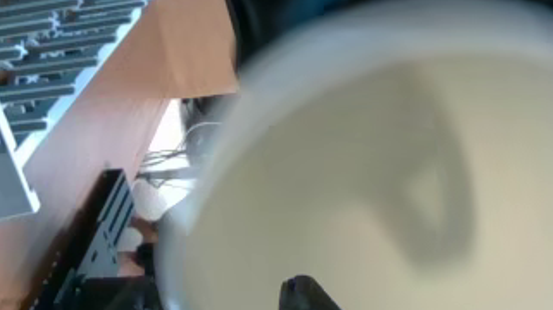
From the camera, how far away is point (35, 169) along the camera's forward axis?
1.688ft

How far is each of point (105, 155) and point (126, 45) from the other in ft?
0.601

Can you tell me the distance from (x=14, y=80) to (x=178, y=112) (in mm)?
556

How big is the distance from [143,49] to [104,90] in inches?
7.27

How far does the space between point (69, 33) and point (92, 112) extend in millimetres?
128

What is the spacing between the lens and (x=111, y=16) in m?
0.582

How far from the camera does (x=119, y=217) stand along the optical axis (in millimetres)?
667

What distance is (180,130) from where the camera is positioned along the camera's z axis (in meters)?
1.018

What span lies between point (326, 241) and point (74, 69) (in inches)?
16.20

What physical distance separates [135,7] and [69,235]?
0.846 ft

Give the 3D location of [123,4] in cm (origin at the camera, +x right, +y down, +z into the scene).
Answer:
(-17.5, -17.2, 61.4)

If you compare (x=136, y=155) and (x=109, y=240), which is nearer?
(x=109, y=240)

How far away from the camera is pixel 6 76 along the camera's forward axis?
0.458 m

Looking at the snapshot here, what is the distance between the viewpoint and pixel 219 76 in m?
0.988

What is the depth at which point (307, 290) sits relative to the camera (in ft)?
0.287

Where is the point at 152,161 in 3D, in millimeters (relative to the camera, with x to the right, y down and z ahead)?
(-192, 9, 854)

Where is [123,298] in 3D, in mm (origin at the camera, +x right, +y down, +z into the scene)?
(-23, 21, 84)

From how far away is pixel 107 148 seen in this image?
691 mm

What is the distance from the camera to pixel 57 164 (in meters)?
0.561
